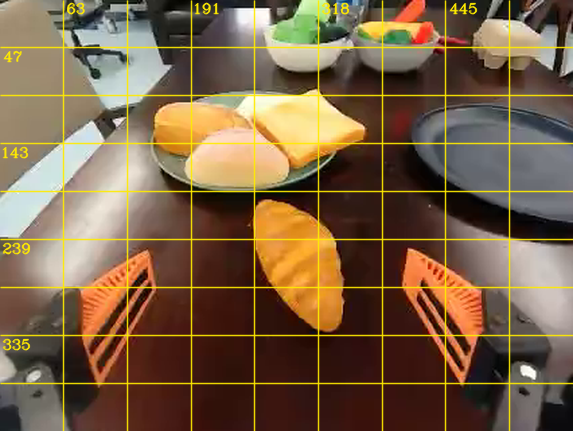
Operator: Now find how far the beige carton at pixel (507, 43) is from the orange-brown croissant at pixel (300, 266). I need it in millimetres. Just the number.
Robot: 673
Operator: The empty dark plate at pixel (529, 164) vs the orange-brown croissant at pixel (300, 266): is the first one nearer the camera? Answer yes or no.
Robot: no
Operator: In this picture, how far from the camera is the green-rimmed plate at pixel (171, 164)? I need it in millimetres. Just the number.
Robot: 392
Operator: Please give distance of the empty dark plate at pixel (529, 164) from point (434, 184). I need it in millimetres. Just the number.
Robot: 137
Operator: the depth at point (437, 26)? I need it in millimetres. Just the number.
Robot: 880
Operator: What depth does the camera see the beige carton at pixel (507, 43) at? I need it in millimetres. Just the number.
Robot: 615
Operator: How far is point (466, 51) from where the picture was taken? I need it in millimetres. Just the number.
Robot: 735
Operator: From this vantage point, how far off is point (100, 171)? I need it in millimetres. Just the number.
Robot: 397
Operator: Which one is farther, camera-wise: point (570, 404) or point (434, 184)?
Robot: point (434, 184)
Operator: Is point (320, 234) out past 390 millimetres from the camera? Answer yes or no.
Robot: no
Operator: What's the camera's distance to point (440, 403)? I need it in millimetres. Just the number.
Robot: 222
